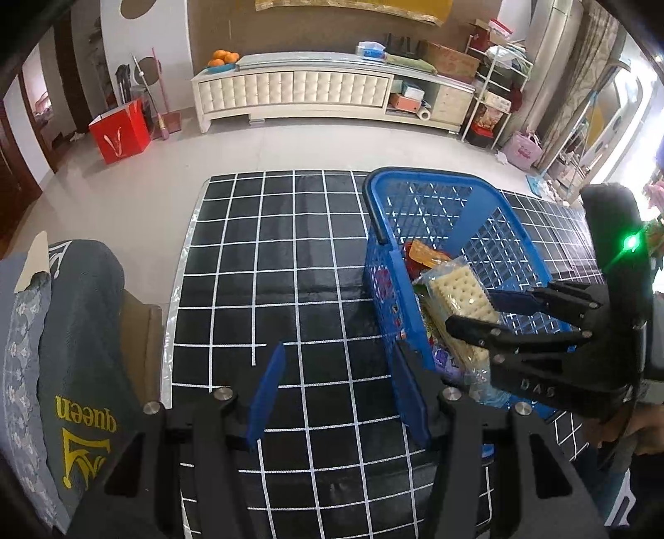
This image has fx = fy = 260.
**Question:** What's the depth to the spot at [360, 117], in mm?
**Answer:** 1261 mm

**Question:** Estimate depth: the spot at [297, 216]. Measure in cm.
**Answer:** 34.1 cm

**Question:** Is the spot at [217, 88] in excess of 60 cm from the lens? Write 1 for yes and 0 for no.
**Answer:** 1

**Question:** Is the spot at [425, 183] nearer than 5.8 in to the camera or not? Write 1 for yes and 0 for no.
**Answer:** 0

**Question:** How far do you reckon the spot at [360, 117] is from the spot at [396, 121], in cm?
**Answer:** 22.8 cm

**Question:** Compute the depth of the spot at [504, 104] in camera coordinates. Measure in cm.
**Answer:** 105.5 cm

